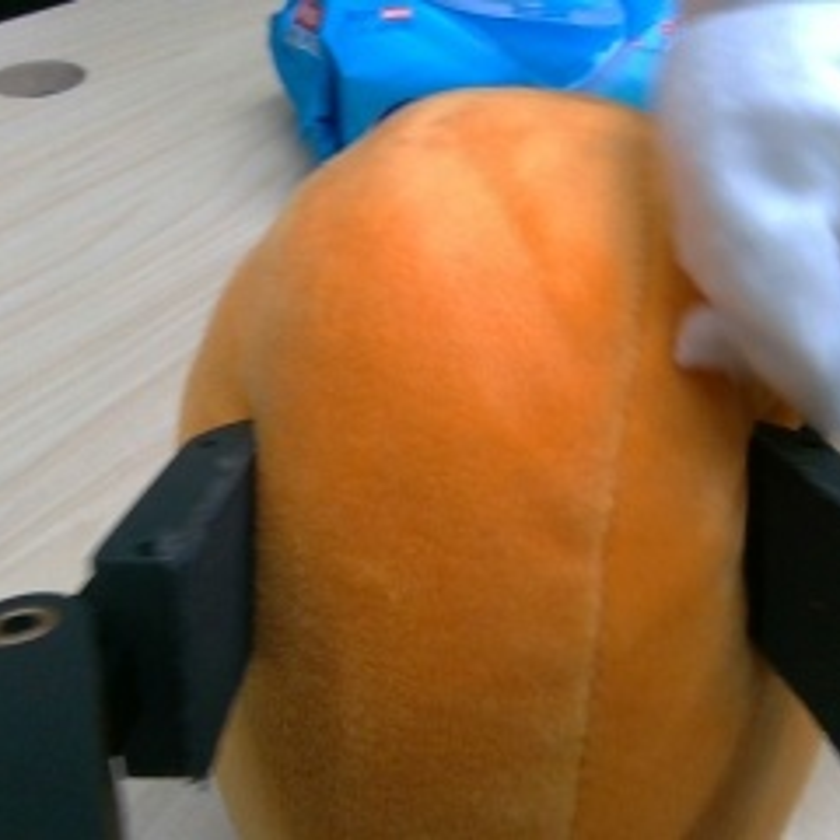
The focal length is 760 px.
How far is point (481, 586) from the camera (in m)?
0.07
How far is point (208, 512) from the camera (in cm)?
7.2
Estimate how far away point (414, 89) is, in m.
0.29
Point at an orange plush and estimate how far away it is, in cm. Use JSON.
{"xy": [509, 684], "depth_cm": 7.4}
